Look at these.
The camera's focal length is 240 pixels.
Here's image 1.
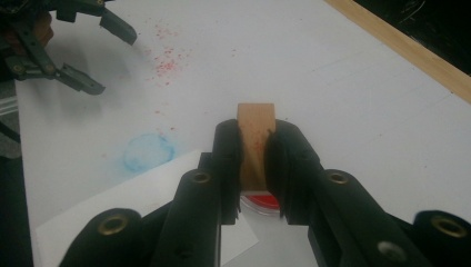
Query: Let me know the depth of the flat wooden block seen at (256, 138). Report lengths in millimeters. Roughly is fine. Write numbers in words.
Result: one hundred millimetres
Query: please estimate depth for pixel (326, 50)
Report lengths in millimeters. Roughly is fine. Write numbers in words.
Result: three hundred sixty-one millimetres
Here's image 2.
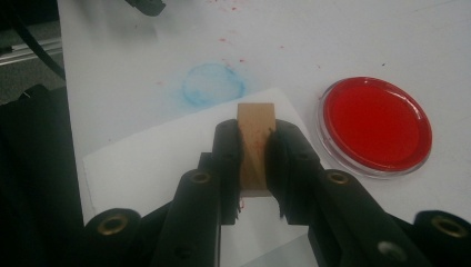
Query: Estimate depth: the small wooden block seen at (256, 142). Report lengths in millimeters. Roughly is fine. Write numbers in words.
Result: ninety-eight millimetres
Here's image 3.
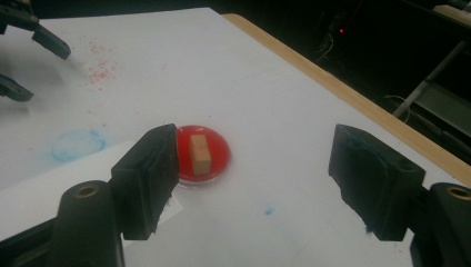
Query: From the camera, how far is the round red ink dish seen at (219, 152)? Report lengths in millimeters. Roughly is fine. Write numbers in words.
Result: two hundred seventy millimetres
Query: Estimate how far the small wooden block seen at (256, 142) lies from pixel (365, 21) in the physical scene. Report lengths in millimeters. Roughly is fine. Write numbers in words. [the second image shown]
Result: two hundred twenty-two millimetres
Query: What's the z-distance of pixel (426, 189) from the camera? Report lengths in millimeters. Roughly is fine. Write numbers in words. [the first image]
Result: two hundred forty-three millimetres
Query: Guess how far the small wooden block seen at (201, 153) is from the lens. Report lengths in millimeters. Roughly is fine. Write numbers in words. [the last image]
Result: two hundred twenty-nine millimetres
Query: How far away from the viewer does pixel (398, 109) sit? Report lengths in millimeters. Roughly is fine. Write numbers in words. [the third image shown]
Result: one thousand four hundred sixty-two millimetres
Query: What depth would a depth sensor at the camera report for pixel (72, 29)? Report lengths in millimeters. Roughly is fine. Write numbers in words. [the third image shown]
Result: four hundred two millimetres
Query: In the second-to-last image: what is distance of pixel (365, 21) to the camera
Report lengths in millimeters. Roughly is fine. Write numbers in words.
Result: two hundred forty-two millimetres
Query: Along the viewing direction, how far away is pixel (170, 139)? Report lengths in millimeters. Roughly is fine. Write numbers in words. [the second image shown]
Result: one hundred sixty-eight millimetres
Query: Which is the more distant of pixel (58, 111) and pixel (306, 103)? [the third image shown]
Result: pixel (306, 103)
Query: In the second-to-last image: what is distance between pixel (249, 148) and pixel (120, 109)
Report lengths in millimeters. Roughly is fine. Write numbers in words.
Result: one hundred twenty-two millimetres
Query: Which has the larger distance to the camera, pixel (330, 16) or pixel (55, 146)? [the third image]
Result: pixel (330, 16)
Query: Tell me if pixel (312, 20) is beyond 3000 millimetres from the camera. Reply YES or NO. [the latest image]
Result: NO
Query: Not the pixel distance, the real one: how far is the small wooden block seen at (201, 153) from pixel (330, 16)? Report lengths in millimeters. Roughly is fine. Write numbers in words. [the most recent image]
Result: one thousand eight hundred nineteen millimetres
